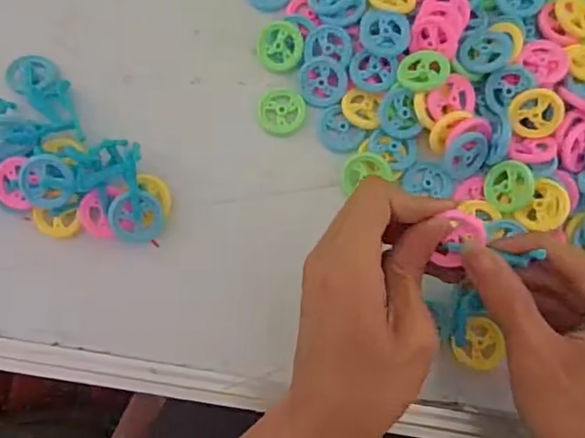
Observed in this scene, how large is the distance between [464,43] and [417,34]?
0.093 feet

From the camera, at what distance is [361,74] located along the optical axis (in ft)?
1.11

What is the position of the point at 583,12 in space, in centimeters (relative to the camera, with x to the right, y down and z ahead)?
(17.7, -12.6, 34.3)

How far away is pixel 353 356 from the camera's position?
0.771 feet

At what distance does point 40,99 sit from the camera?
1.096 ft

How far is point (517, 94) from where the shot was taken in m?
0.33

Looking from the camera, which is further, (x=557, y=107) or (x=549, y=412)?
(x=557, y=107)

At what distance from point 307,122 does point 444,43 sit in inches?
3.63

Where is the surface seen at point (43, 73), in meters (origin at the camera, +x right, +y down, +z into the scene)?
(-0.151, -0.089, 0.342)

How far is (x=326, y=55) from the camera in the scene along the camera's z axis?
34.2 centimetres

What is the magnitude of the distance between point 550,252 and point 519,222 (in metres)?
0.07

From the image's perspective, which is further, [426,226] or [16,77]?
[16,77]

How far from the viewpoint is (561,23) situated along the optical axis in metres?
0.34

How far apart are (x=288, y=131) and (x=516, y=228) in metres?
0.14

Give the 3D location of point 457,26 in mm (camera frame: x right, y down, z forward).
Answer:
(96, -112, 326)

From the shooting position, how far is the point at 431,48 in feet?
1.09

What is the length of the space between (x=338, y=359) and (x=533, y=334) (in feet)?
0.28

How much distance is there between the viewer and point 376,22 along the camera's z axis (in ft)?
1.10

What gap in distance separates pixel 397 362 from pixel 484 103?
18.0cm

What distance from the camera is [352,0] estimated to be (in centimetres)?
34.5
